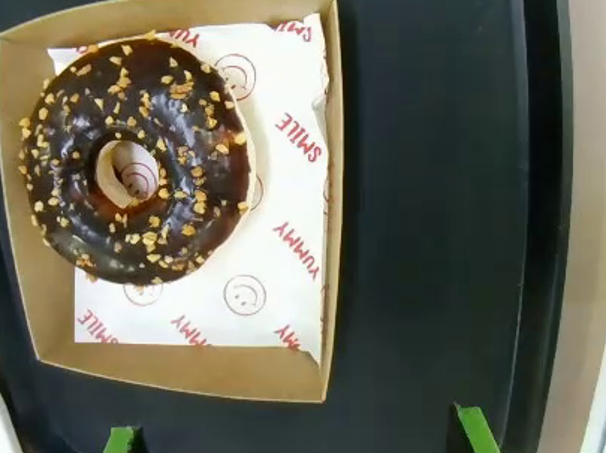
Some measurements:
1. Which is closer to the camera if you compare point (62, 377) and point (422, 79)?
Point (422, 79)
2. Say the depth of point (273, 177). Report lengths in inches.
8 inches
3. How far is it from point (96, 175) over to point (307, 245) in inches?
3 inches
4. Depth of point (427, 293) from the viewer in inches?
9 inches
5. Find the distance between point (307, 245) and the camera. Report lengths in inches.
8 inches
